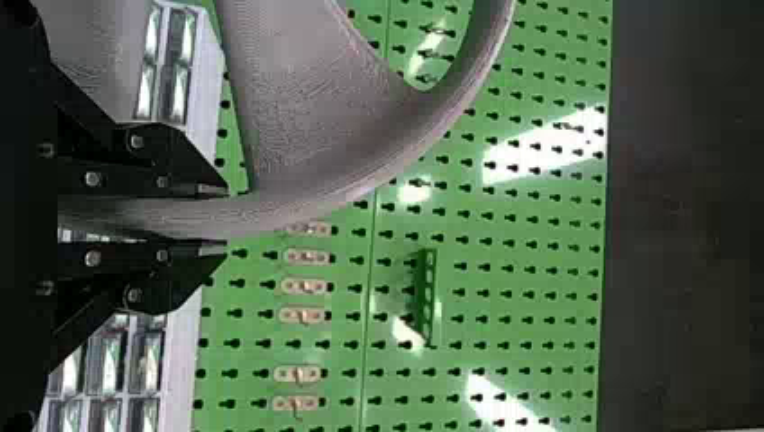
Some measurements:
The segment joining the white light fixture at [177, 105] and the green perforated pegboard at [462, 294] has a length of 0.56 m.
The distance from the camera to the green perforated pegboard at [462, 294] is 0.75 m.
